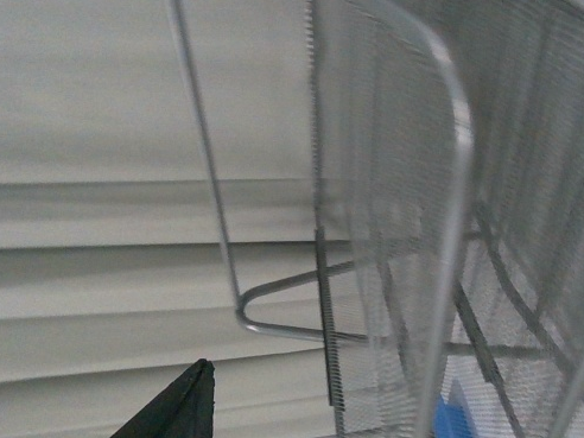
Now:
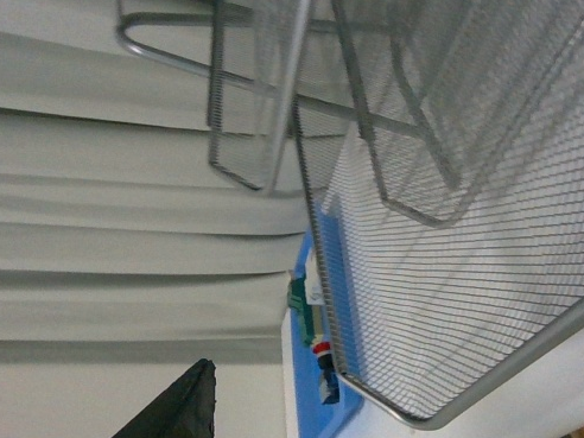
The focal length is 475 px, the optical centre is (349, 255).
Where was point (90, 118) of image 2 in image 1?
[213, 354]
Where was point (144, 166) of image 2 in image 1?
[264, 387]
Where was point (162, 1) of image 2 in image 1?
[268, 254]
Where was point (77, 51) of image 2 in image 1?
[200, 306]
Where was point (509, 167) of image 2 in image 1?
out of view
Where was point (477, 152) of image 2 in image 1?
out of view
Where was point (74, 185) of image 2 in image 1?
hidden
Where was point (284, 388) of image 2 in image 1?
out of view
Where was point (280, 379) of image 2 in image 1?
out of view
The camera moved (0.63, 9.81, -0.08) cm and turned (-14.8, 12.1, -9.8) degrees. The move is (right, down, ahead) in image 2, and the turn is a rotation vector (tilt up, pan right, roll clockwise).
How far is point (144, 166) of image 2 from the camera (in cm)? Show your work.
Match in image 1: (264, 387)
Lens distortion: small
With the camera's turn undone = (264, 387) rotated by (14.8, -12.1, 9.8) degrees = (148, 240)
Shift in y = 240 − 166 = 74 px
Pixels from centre = 240 − 255 = -15 px
Depth = (focal length × move down − pixels from centre × move ahead) ÷ shift = (475 × 9.81 − (-15) × (-0.08)) ÷ 74 = (4659.75 − 1.2) ÷ 74 = 4658.55 ÷ 74 = 63.0 cm
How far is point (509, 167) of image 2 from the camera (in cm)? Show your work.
Match in image 1: out of view, so can't triangulate
Depth ≈ 30.3 cm
